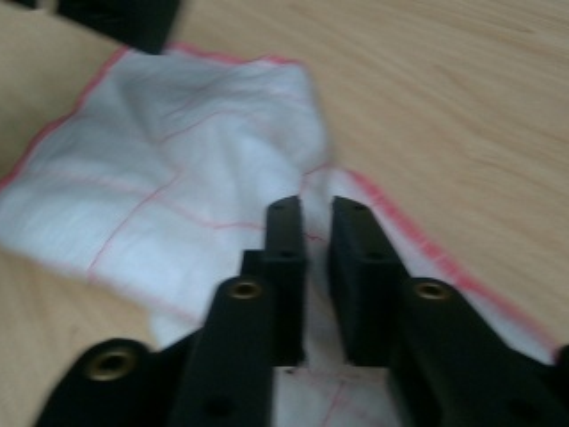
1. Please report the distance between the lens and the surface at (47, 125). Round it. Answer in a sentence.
Seen from the camera, the surface at (47, 125) lies at a depth of 23 cm.
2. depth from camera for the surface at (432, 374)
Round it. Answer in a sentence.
Seen from the camera, the surface at (432, 374) lies at a depth of 5 cm.
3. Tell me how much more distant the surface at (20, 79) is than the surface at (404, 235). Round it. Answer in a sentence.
The distance from the camera to the surface at (20, 79) minus the distance to the surface at (404, 235) comes out to 10 cm.
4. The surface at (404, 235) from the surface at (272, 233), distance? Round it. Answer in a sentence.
A string stretched from the surface at (404, 235) to the surface at (272, 233) would measure 9 cm.
